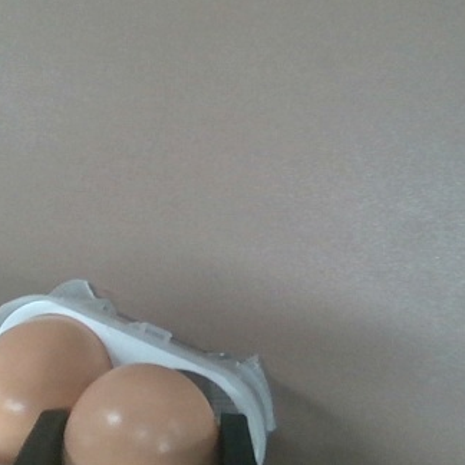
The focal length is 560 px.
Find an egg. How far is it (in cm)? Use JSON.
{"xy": [139, 458], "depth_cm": 13.0}
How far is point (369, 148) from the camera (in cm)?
19.3
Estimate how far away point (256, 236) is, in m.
0.201
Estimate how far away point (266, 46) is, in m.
0.205
